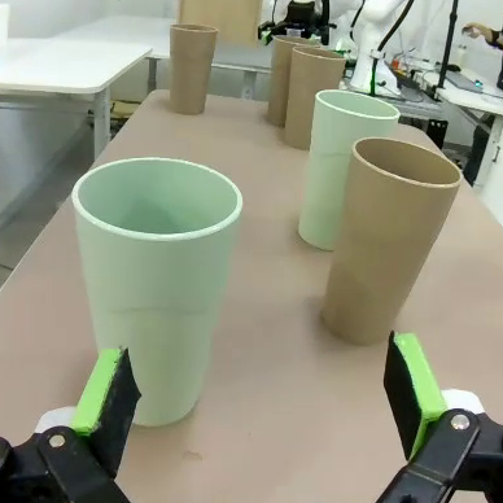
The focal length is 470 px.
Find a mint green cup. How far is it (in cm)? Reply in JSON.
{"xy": [348, 118], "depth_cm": 42.1}
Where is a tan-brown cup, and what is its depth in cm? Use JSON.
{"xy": [402, 184], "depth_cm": 29.2}
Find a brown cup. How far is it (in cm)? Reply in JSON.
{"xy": [316, 70], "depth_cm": 68.7}
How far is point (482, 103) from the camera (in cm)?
179.1
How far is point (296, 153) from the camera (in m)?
0.746
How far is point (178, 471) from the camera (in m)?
0.266
